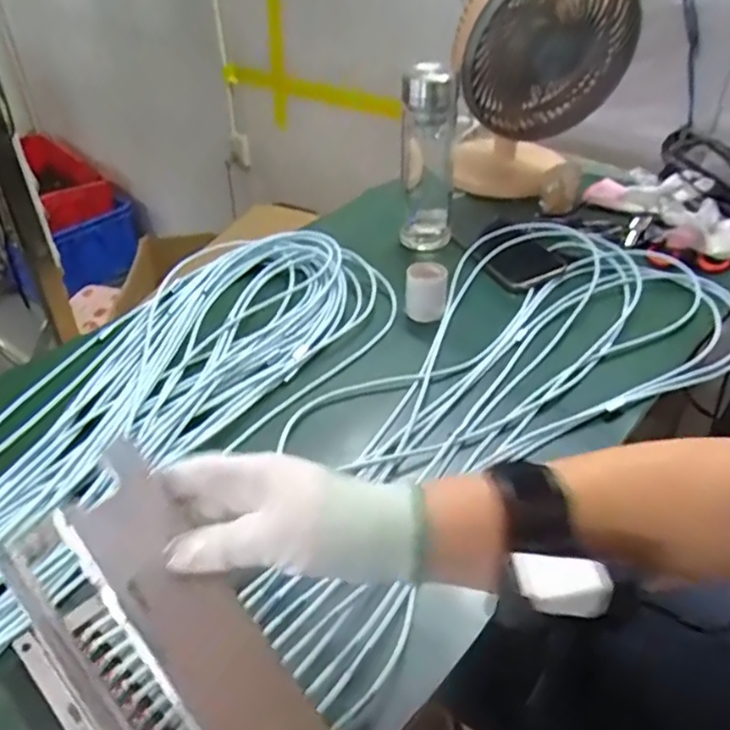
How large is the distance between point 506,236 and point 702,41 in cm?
45.4

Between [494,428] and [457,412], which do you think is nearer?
[494,428]

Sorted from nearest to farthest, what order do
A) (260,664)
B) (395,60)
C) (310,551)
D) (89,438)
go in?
(310,551) < (260,664) < (89,438) < (395,60)

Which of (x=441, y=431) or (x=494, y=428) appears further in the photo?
(x=441, y=431)

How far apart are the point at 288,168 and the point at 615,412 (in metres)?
1.382

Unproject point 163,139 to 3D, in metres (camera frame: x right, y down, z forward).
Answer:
(-0.613, -0.688, 2.012)

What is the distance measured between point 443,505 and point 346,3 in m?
1.365

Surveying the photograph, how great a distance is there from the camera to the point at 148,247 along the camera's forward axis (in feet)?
6.334

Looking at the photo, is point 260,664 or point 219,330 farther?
point 219,330

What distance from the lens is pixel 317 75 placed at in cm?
156.3

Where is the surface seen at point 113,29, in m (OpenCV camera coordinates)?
(-0.723, -0.966, 1.899)

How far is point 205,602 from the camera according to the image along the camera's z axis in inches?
14.03

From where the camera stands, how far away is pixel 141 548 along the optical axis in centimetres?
35.0

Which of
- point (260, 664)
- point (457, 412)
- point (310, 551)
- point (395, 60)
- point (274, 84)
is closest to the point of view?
point (310, 551)

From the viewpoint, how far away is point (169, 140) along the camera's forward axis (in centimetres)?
200.3

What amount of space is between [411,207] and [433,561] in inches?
24.67

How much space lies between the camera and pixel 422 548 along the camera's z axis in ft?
1.037

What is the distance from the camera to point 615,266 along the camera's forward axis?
0.784 m

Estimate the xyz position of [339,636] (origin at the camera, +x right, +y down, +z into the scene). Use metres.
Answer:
(-0.017, 0.174, 0.423)

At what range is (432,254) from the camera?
853mm

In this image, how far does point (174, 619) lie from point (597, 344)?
499 mm

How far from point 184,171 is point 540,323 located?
1.627 m

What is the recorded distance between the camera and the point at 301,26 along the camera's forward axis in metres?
1.545
